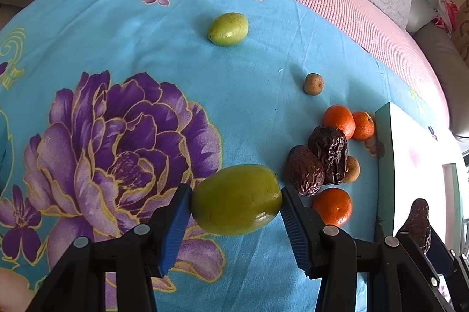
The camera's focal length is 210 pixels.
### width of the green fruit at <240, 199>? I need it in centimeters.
4.9cm

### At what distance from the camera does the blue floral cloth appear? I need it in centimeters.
15.4cm

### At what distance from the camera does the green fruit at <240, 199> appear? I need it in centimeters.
10.1cm

